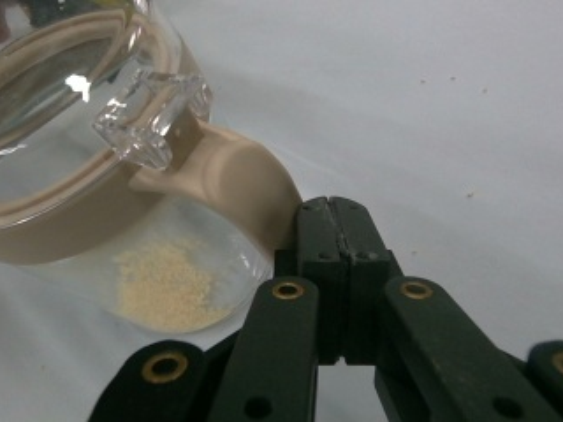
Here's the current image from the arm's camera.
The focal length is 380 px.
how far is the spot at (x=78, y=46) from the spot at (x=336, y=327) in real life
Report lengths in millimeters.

I get 118 millimeters.

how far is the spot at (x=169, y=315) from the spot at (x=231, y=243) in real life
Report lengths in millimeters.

I get 40 millimeters.

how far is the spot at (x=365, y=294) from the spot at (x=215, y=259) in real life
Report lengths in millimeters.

I get 109 millimeters.

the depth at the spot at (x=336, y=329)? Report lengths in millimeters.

Roughly 78 millimeters from the viewpoint.

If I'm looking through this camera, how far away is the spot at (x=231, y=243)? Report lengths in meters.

I'd say 0.176 meters.

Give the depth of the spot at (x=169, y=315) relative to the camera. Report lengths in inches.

The depth is 6.5 inches.

